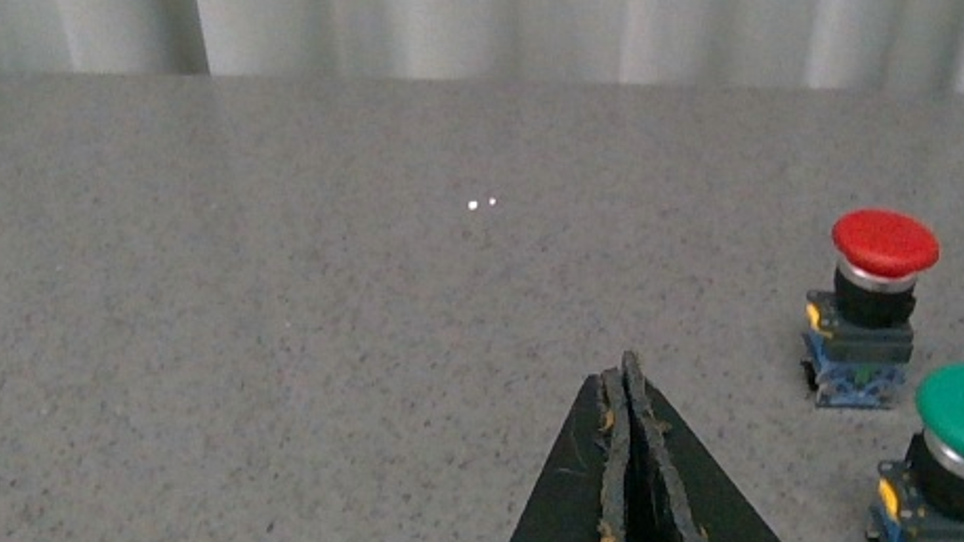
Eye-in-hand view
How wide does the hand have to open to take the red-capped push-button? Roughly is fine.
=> 36 millimetres
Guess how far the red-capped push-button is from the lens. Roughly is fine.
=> 308 millimetres
